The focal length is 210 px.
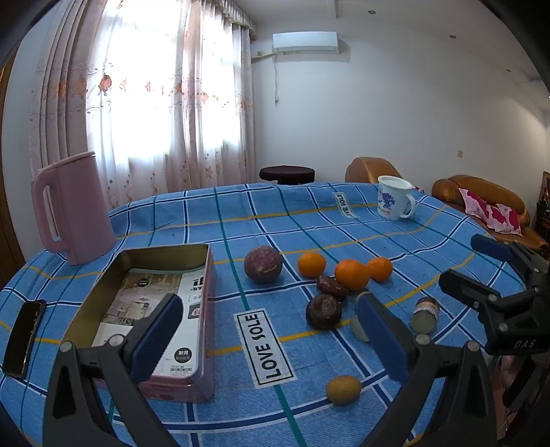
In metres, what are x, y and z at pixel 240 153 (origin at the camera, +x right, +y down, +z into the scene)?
(-0.307, -0.890, 2.169)

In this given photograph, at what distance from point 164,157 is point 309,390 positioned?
1475 mm

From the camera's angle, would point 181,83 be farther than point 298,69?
No

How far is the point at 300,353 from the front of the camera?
0.175 meters

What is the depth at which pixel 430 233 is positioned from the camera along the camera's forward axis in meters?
0.390

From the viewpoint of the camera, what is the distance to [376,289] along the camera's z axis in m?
0.252

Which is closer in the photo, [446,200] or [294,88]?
[446,200]

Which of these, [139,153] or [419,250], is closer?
[419,250]

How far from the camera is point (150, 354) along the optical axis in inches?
2.62

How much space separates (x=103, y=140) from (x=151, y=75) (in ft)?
1.791

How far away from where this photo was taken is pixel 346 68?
184.1cm

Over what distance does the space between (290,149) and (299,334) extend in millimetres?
2588

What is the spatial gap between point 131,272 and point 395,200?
0.578m

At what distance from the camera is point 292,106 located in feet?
7.390

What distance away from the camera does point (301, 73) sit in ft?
6.617

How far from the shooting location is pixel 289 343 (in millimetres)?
187

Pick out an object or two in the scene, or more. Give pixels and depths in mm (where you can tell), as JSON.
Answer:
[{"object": "tin box", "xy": [206, 294], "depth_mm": 201}, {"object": "phone", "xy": [24, 337]}, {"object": "pink kettle", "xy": [72, 206]}, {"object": "table", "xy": [241, 213], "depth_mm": 473}, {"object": "white mug", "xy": [394, 203], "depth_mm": 456}]

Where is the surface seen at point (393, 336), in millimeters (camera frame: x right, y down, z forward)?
(49, 40, 66)
